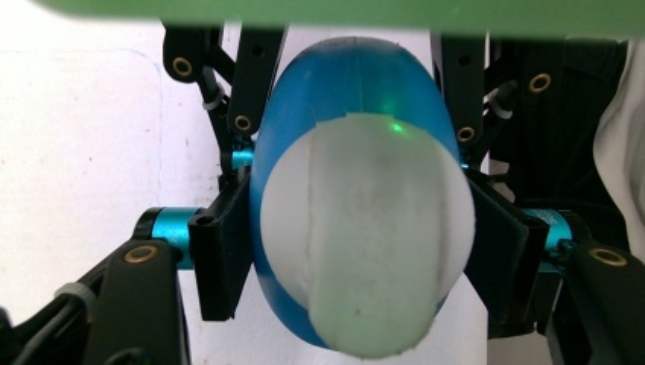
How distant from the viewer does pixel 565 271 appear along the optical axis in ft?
0.22

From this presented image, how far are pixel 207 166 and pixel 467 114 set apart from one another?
0.811ft

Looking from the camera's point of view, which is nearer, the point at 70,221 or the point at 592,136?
the point at 70,221

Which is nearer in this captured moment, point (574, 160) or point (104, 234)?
point (104, 234)

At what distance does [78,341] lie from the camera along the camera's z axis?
2.40 inches

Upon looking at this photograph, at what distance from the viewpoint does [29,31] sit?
0.31 m

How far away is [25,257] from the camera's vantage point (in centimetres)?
30.6

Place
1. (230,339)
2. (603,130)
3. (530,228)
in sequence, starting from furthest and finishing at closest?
(603,130), (230,339), (530,228)

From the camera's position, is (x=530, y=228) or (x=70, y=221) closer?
(x=530, y=228)

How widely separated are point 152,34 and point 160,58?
24 millimetres

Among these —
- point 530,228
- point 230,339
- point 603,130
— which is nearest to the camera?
point 530,228

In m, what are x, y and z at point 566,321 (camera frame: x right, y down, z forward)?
(0.049, 0.028, 0.066)

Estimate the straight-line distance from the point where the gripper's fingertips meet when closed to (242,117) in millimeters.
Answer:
44

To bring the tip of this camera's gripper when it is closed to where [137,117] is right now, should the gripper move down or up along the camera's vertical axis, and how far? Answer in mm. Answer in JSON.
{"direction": "up", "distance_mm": 62}

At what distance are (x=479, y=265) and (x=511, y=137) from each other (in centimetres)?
43.1

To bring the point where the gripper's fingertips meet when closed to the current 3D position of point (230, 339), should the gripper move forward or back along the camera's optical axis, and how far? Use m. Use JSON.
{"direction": "forward", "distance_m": 0.190}

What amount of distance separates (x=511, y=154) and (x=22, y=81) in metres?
0.57

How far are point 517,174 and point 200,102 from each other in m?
0.41

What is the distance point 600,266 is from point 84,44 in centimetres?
39.6

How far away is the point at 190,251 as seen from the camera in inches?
2.97

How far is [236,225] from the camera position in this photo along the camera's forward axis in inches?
3.26

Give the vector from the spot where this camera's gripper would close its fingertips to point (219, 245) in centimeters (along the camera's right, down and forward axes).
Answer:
(-3.3, 1.2, -3.8)

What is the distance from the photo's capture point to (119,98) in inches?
12.01

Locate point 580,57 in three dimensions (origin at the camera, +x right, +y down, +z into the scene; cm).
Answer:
(32.1, -15.7, 40.8)

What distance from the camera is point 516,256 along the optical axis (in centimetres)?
7.4

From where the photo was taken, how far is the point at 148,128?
0.998 ft

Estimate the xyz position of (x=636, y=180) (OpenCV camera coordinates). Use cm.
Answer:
(33.5, -0.3, 35.0)
